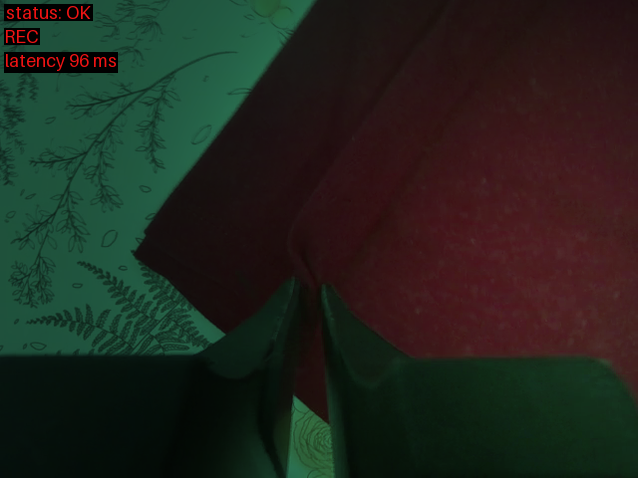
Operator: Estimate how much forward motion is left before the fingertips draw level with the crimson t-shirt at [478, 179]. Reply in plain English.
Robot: Approximately 4.4 centimeters.
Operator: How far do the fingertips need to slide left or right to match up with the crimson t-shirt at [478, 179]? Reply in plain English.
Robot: 7.2 centimeters to the right, more or less.
